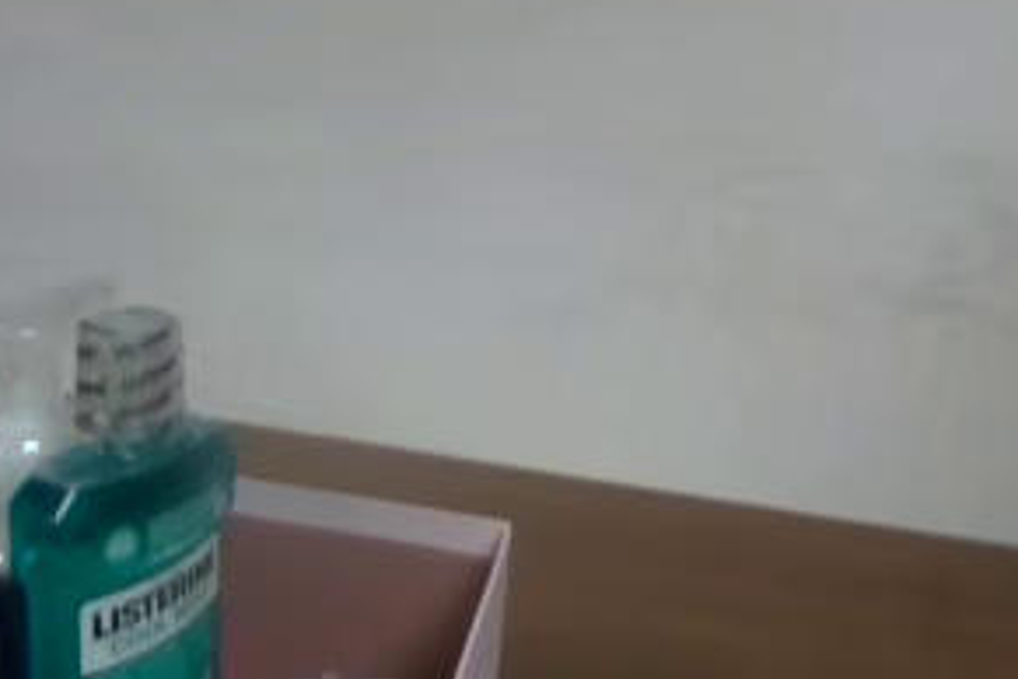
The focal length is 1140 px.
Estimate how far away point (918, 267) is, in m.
0.619
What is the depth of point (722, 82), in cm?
61.7
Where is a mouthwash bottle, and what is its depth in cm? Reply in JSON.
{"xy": [120, 505], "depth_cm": 33.9}
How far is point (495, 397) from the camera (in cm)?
67.2
